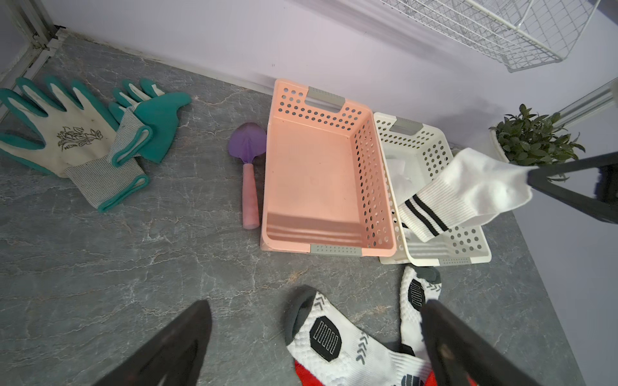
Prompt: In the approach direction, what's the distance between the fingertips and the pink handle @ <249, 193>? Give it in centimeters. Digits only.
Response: 25.0

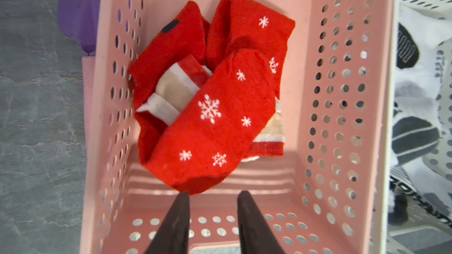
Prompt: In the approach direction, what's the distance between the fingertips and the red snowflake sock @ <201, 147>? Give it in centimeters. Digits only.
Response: 6.1

